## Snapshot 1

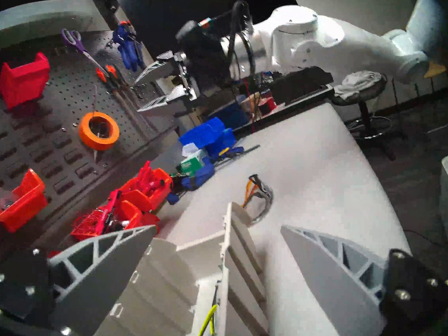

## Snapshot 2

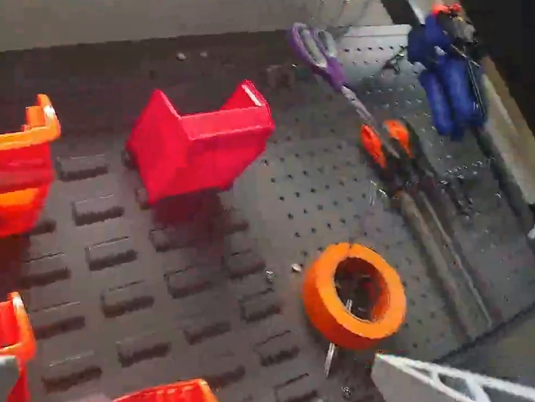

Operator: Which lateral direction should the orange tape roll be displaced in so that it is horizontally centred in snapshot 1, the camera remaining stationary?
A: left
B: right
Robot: B
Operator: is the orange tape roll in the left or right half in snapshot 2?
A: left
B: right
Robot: B
